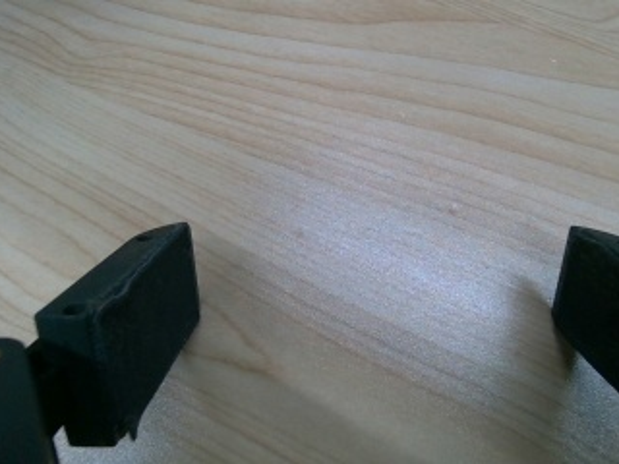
Can you tell how far the surface at (527, 232) is from the camera? Tell me briefly.

Its depth is about 10.7 cm.

Can you tell how far the surface at (314, 76) is from the camera? Tell me briefly.

Its depth is about 13.4 cm.

Can you tell how far the surface at (589, 203) is from the camera? Tell me briefly.

Its depth is about 11.0 cm.

Can you tell how far the surface at (113, 329) is from the camera? Tell me briefly.

Its depth is about 6.4 cm.

